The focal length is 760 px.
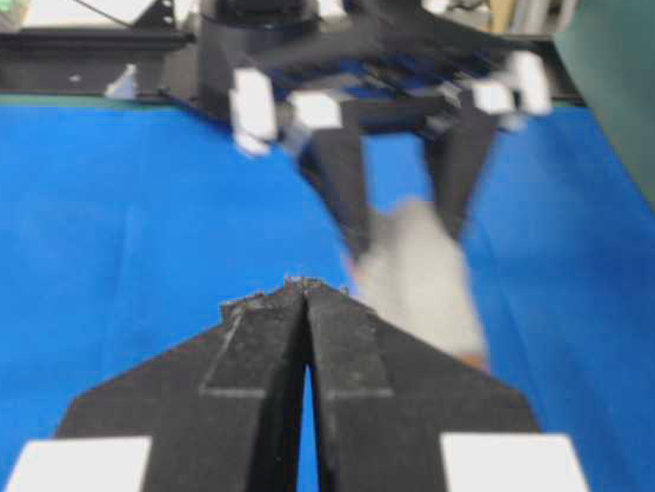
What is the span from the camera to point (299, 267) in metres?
0.574

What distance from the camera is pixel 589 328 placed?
1.771 ft

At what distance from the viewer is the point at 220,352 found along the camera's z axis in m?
0.100

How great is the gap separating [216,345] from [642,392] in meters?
0.453

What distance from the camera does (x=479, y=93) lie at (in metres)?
0.329

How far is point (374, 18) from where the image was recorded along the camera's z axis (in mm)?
336

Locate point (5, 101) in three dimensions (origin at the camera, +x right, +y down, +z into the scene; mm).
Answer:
(-321, -144, 761)

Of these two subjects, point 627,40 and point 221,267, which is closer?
point 221,267

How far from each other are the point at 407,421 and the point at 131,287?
49.3cm

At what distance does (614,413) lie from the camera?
47.7cm

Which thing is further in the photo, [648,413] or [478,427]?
[648,413]

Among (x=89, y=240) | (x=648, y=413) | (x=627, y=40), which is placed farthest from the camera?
(x=627, y=40)

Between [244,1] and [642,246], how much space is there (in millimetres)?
414

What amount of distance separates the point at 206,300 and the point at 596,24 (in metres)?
0.540

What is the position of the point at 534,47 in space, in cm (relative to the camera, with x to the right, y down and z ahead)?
(25.0, -24.0, 93.6)

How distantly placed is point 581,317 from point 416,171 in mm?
213

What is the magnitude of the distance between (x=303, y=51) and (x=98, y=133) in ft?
1.451

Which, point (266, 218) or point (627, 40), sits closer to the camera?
point (266, 218)

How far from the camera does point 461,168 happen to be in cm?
31.4

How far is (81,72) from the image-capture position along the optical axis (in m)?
0.824

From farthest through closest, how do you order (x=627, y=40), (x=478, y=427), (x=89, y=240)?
(x=627, y=40), (x=89, y=240), (x=478, y=427)

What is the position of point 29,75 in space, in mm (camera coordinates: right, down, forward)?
(-315, -180, 811)

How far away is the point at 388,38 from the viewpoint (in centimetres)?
32.9
